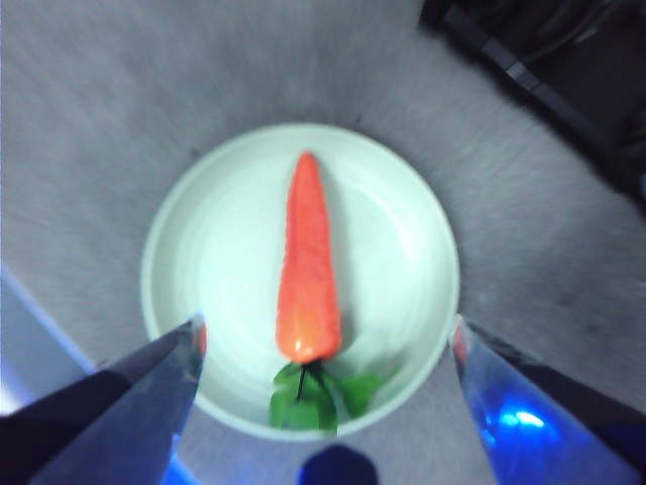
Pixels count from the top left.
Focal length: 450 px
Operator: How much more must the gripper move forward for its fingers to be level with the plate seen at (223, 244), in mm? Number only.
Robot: 177
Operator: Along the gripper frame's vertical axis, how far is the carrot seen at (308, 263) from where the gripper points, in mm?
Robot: 41 down
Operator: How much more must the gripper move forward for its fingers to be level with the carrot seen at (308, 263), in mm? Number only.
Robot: 139
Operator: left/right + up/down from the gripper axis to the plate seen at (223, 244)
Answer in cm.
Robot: 7.4 left, 4.3 down
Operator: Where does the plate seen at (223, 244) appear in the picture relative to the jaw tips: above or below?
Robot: above
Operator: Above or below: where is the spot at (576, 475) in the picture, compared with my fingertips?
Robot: below
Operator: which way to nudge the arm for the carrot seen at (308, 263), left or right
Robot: left
